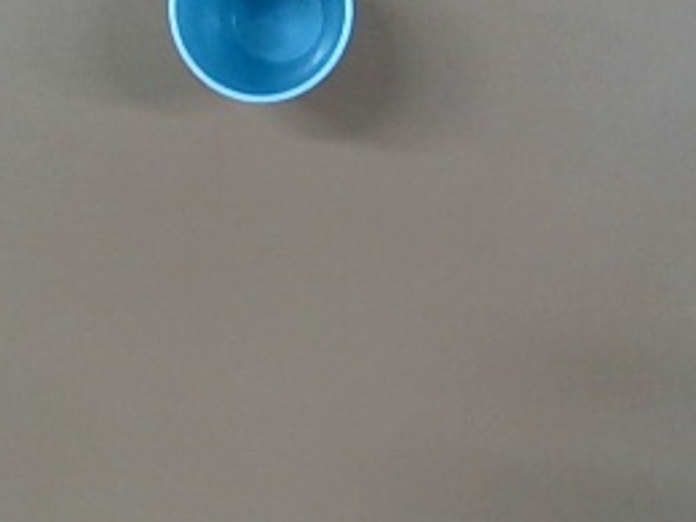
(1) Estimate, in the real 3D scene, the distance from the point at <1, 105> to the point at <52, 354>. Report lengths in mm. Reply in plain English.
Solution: Approximately 142 mm.
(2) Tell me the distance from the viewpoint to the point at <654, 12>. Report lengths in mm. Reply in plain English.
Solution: I'd estimate 543 mm.
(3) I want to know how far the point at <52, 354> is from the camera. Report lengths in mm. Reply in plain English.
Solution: About 585 mm from the camera.
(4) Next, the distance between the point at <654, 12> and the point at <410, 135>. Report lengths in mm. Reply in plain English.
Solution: Estimated: 141 mm.
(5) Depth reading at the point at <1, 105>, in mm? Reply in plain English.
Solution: Roughly 557 mm from the viewpoint.
